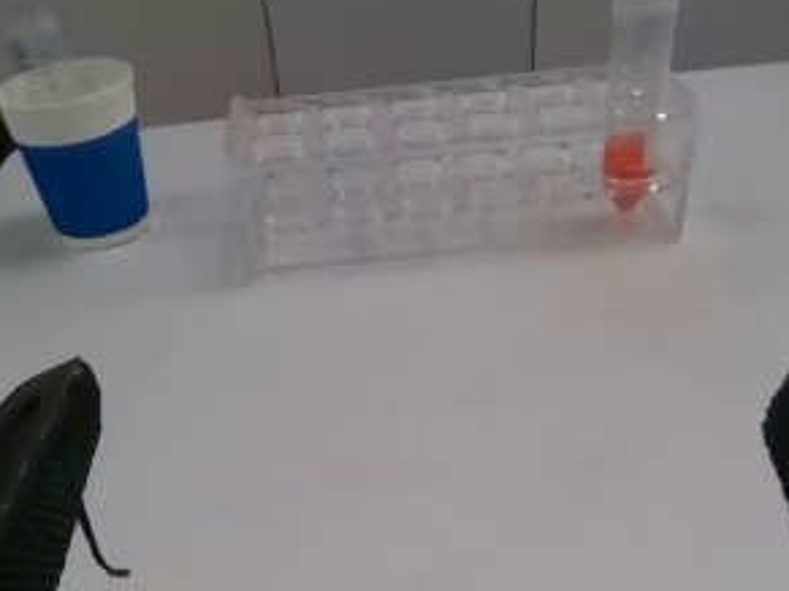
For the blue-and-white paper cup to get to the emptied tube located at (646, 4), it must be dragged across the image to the right.
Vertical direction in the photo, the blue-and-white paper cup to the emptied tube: up.
